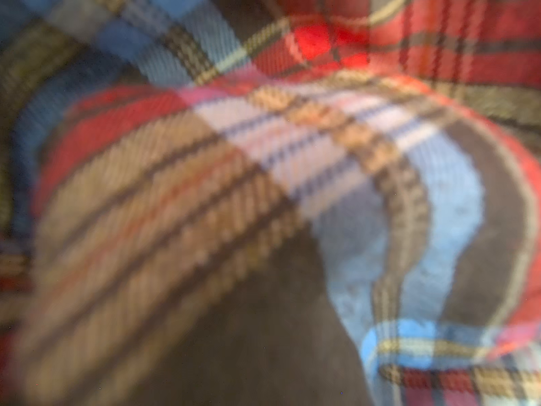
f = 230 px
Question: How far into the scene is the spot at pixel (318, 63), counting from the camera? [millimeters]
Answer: 71 millimeters

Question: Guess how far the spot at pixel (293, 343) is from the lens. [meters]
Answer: 0.058 meters

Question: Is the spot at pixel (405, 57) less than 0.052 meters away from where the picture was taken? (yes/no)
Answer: No

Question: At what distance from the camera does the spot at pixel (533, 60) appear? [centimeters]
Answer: 5.4 centimeters

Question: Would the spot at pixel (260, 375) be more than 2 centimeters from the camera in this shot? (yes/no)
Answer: Yes

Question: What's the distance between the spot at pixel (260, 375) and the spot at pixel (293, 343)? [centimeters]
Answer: 1.0 centimeters

